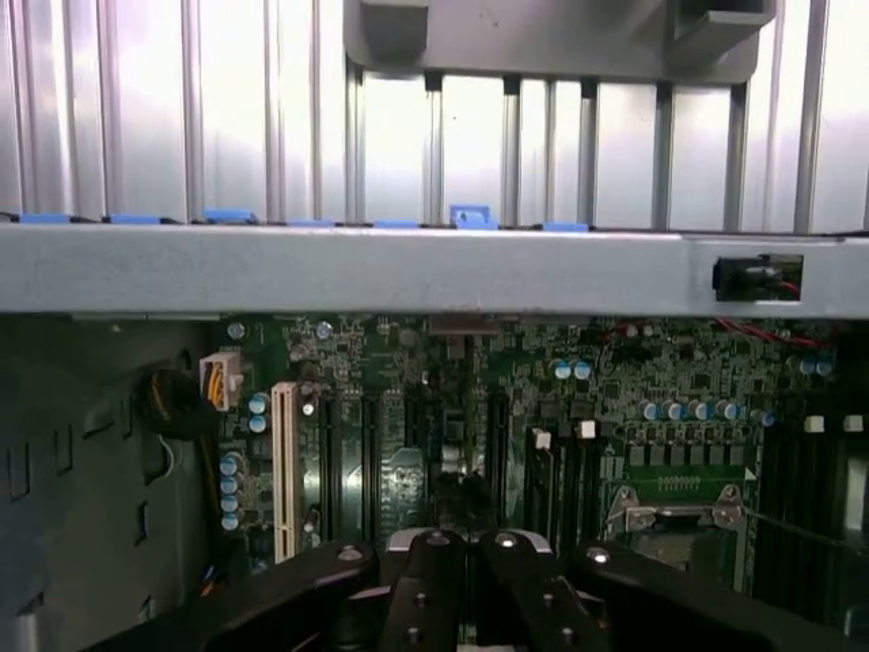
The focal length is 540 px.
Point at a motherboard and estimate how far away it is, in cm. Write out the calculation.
Pixel: (607, 428)
Endpoints: (219, 440), (760, 455)
Apparent size = sqrt((760 - 219)^2 + (455 - 440)^2) = 541 px
Actual size: about 27.2 cm
Depth = focal length * actual size / apparent size = 540 * 27.2 / 541 = 27.1 cm
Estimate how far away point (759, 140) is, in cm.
27.8
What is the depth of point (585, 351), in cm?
26.3
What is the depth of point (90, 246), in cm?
10.2
